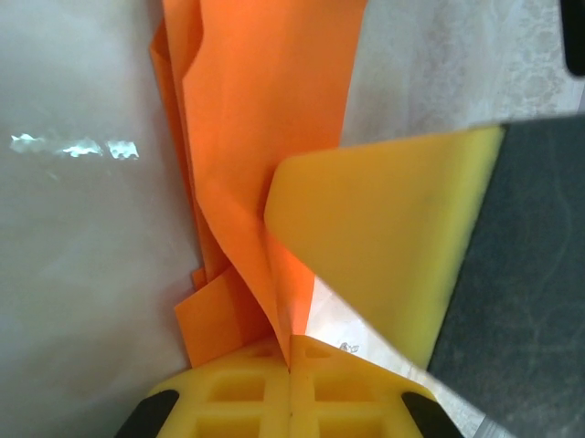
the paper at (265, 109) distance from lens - 70 millimeters
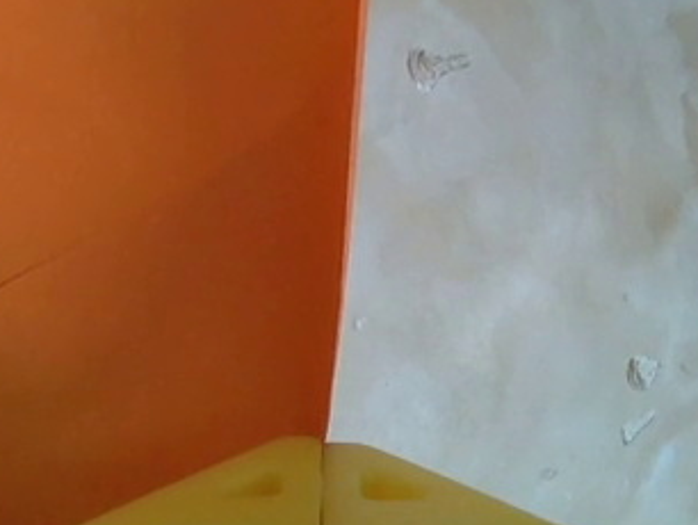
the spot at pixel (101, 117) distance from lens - 112 millimeters
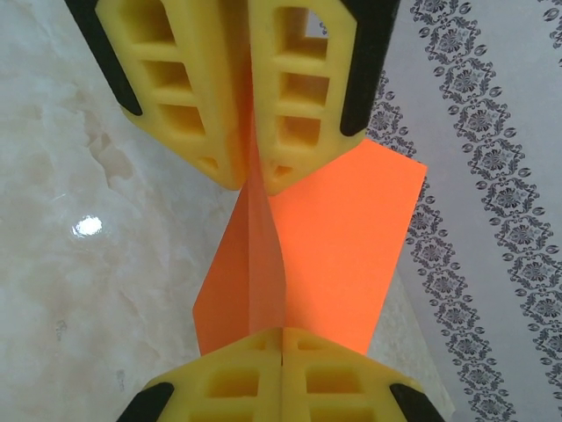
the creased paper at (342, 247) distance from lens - 127 millimeters
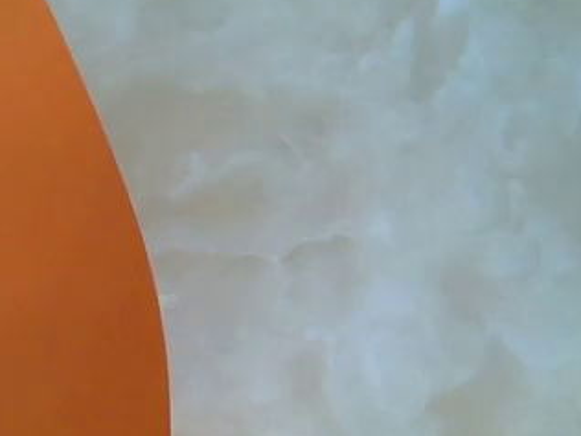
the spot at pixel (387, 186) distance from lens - 184 millimeters
